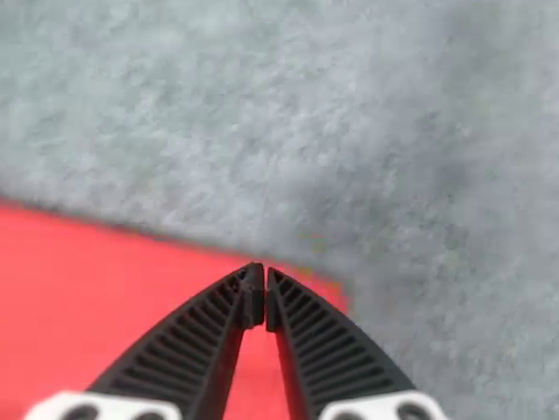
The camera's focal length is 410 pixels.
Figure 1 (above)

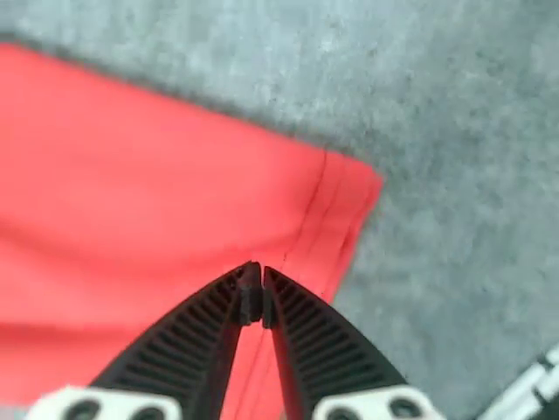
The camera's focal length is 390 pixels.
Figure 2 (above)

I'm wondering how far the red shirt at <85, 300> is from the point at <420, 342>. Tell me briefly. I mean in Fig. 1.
Estimated: 13.4 centimeters.

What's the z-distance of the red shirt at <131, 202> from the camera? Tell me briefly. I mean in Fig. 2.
Approximately 14.3 centimeters.

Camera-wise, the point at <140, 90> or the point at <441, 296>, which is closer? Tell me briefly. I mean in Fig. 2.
The point at <140, 90> is in front.

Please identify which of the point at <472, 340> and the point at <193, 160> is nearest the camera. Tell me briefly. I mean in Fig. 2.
The closer one is the point at <193, 160>.

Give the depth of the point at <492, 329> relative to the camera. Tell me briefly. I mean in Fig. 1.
About 17.3 centimeters from the camera.

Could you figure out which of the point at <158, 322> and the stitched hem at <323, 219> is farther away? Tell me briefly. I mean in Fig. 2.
I'd go with the stitched hem at <323, 219>.

